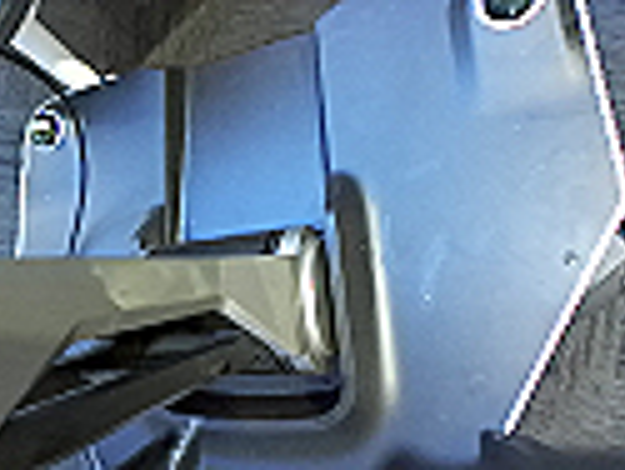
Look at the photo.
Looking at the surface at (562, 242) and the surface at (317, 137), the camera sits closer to the surface at (562, 242).
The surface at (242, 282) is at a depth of 27.8 cm.
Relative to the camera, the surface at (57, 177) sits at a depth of 52.2 cm.
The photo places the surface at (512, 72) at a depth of 40.4 cm.
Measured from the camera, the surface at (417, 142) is 41.7 cm away.
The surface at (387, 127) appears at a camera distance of 42.7 cm.
